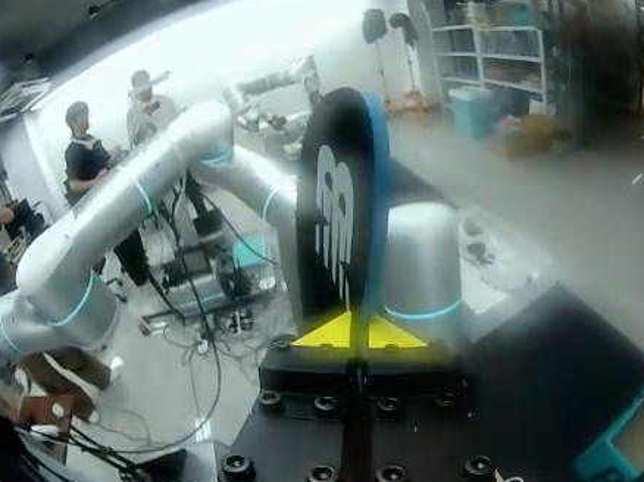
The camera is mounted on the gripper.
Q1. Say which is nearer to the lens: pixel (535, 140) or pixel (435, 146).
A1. Pixel (535, 140)

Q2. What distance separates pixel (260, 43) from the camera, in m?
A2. 3.59 meters

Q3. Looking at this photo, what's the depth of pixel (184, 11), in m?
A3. 3.08 meters

